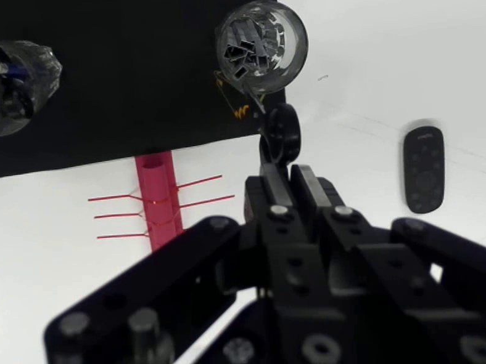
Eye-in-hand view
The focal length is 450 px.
<question>If the arm was aimed at the pink strip but stopped at the remote, on which side of its target did it miss, left or right? Return JSON.</question>
<answer>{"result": "right"}</answer>
<question>If the pink strip and the remote were both pushed rightward across the camera's view, which of the pink strip or the remote would be in the lead? Return JSON.</question>
<answer>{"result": "the remote"}</answer>
